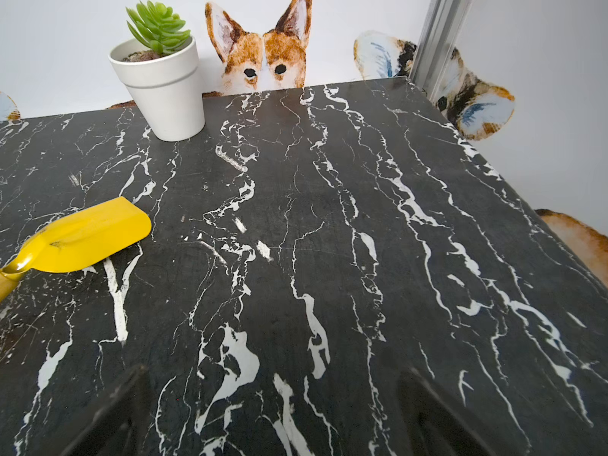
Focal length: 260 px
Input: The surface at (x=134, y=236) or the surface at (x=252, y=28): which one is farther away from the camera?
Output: the surface at (x=252, y=28)
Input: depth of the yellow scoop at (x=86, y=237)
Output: about 0.182 m
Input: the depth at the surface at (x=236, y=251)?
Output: about 0.208 m
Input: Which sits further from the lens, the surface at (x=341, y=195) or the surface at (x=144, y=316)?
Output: the surface at (x=341, y=195)
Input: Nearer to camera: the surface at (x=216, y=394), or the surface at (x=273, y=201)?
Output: the surface at (x=216, y=394)
